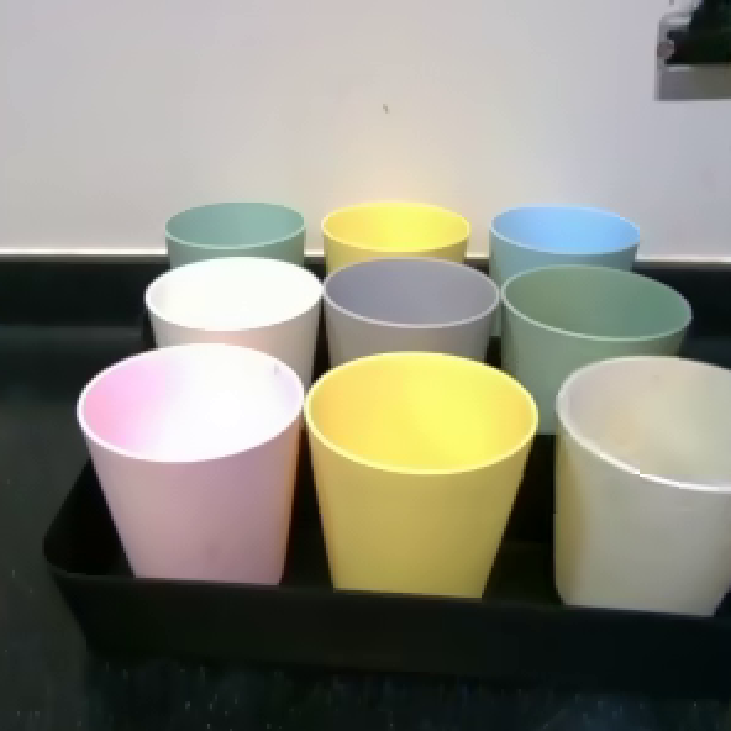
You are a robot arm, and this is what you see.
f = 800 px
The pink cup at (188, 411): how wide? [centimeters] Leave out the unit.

6.6

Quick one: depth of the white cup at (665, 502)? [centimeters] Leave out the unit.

24.7

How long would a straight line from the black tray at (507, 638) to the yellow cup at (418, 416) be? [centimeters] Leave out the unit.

8.9

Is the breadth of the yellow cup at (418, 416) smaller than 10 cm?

yes

